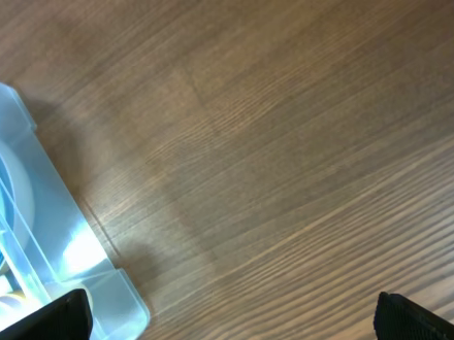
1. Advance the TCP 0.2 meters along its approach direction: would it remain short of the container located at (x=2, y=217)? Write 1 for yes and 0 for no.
0
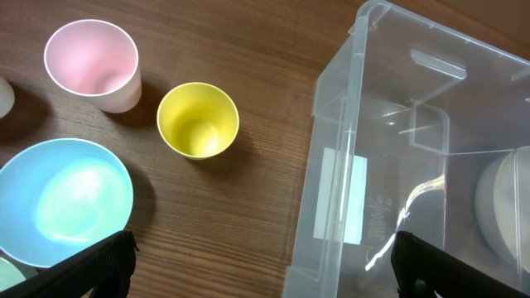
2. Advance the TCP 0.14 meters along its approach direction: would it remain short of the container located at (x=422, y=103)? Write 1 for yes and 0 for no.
1
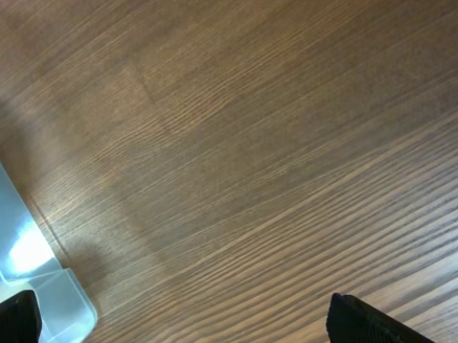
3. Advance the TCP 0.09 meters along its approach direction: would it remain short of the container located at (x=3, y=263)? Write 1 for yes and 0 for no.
1
